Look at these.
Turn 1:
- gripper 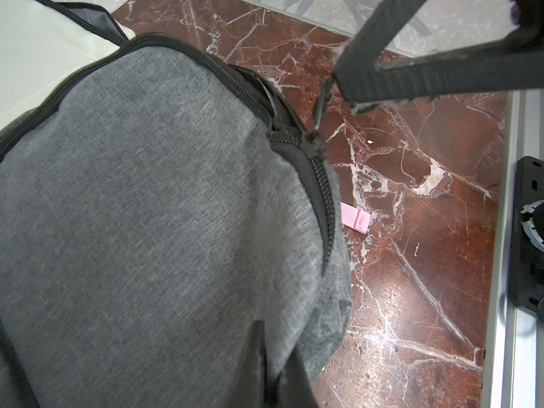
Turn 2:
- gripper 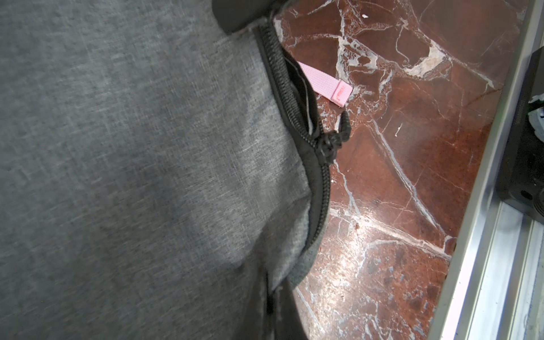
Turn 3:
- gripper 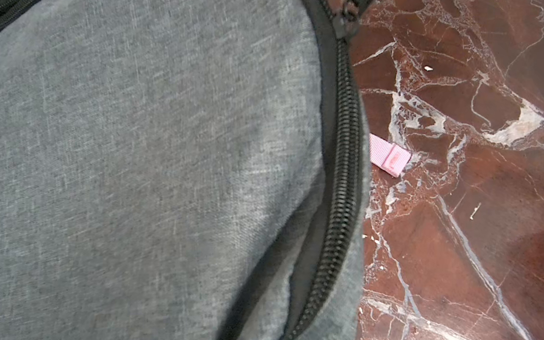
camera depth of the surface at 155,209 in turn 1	131 mm
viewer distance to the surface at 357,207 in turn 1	295 mm
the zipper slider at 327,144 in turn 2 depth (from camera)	94 mm
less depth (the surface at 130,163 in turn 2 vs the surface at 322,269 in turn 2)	the surface at 130,163 in turn 2
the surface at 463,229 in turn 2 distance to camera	177 mm
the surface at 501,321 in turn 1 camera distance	249 mm
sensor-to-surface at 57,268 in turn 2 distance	84 mm
